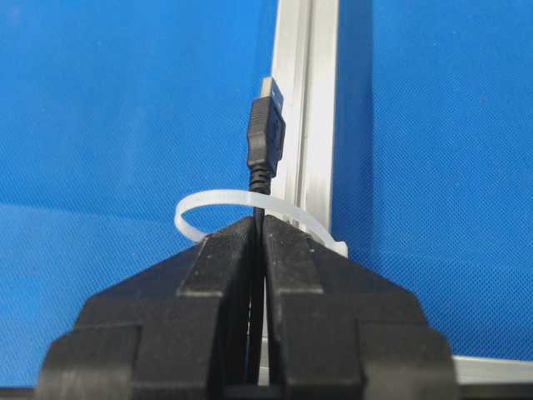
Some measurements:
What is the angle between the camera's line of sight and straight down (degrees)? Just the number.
26
